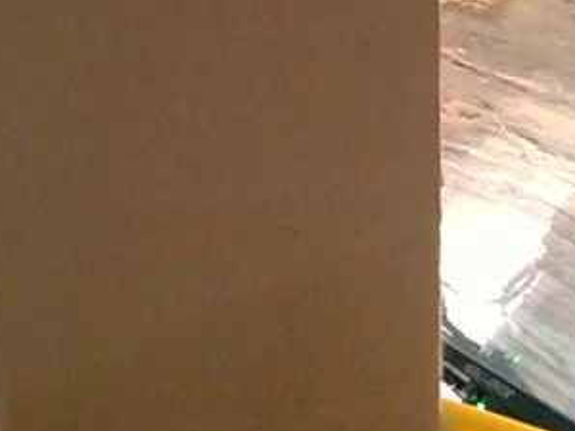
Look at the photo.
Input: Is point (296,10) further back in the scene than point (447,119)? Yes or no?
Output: no
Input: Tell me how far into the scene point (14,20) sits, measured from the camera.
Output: Along the camera's viewing axis, point (14,20) is 0.057 meters out.
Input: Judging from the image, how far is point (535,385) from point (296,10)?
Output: Point (535,385) and point (296,10) sit about 0.334 meters from each other.
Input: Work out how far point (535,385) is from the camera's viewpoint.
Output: Relative to the camera, point (535,385) sits at a depth of 0.361 meters.
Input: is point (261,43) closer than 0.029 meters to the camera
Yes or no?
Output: no
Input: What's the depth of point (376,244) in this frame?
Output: Seen from the camera, point (376,244) lies at a depth of 0.068 meters.
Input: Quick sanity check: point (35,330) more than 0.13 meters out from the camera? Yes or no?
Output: no
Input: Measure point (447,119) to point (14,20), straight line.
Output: The vector from point (447,119) to point (14,20) has a length of 0.111 meters.
